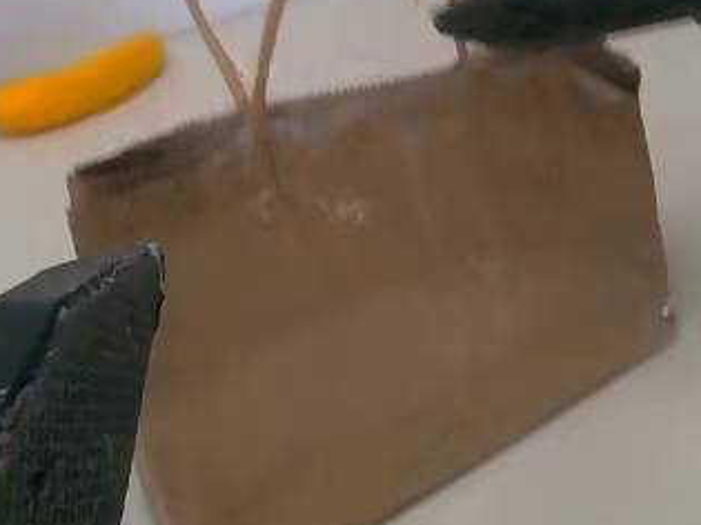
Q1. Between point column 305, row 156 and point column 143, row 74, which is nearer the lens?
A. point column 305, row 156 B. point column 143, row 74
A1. A.

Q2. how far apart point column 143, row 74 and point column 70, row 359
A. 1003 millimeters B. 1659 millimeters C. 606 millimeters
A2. C.

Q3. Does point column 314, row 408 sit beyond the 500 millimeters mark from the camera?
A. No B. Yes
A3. A.

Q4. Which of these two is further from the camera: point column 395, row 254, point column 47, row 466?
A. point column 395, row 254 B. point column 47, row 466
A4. A.

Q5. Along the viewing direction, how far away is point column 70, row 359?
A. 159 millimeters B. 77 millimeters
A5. B.

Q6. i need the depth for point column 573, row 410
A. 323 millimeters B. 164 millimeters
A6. A.

